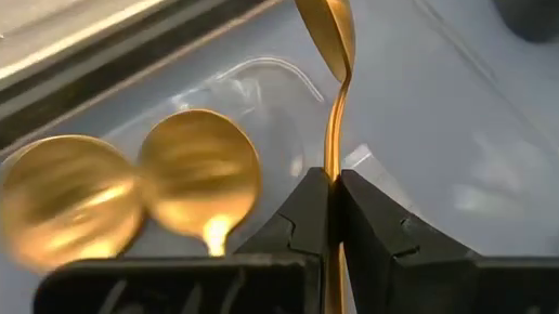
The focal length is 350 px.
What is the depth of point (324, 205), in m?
0.08
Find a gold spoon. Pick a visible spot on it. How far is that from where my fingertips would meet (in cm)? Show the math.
Where the fingertips would meet: at (333, 183), depth ≈ 11.0 cm
Gold spoon: at (197, 156), depth ≈ 14.2 cm
Forward = object depth − fingertip depth = 14.2 − 11.0 = 3.2 cm
Right of the fingertips ≈ -5.2 cm
Down from the fingertips ≈ -0.5 cm
Total distance = √(forward² + right² + down²) = √(3.2² + (-5.2)² + (-0.5)²) = 6.1 cm
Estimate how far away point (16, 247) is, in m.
0.13
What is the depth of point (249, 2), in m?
0.19
